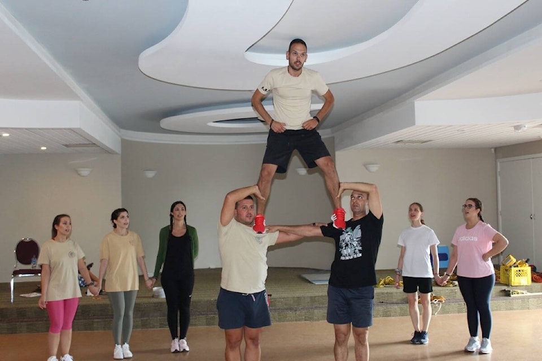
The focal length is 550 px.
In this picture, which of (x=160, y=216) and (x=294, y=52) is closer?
(x=294, y=52)

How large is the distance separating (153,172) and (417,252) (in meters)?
6.57

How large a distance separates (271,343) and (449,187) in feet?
19.4

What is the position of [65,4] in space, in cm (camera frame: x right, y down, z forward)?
(-147, -126, 396)

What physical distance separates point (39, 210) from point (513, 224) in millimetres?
8674

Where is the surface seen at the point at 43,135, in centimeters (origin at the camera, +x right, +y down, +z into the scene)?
(-304, -60, 741)

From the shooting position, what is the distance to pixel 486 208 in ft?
35.5

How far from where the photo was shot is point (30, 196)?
9898 millimetres

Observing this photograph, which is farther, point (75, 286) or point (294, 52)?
point (75, 286)

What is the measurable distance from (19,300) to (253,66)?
4990 millimetres

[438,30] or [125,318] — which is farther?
[125,318]

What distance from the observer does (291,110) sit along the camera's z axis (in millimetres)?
3951

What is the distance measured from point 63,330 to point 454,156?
8.15m

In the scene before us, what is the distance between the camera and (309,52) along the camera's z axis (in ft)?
18.1

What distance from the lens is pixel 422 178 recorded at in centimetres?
1077

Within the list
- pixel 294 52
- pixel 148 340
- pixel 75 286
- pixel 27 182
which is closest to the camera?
pixel 294 52

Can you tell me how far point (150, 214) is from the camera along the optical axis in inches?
444

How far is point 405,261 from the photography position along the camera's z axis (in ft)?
19.5

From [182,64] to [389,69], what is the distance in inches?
79.9

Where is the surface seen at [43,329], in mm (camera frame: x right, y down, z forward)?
(-2988, 1951, 7270)

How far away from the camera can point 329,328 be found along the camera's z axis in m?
7.10

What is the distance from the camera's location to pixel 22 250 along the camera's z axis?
8.23m

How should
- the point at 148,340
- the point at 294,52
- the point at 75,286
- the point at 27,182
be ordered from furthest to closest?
the point at 27,182 → the point at 148,340 → the point at 75,286 → the point at 294,52
